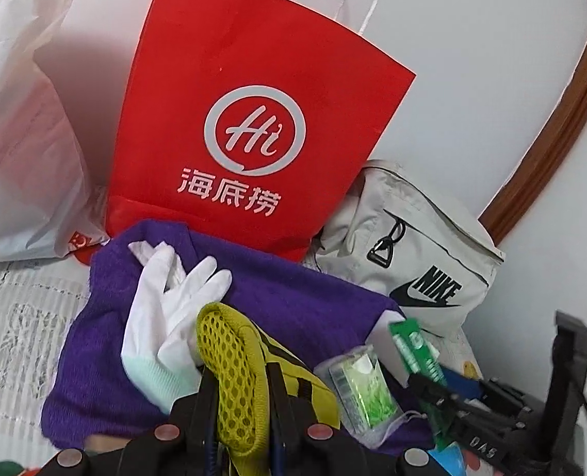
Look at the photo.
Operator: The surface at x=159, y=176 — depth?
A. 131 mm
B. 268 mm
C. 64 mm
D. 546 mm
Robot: B
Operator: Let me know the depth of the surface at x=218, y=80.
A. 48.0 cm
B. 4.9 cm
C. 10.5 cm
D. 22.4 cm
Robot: D
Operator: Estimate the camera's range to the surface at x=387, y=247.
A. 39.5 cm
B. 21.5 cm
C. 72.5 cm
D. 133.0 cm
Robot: A
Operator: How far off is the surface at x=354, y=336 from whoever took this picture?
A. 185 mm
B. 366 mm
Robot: B
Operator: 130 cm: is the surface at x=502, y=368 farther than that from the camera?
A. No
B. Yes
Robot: A
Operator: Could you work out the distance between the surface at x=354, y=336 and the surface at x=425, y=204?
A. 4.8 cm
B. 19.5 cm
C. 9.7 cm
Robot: B
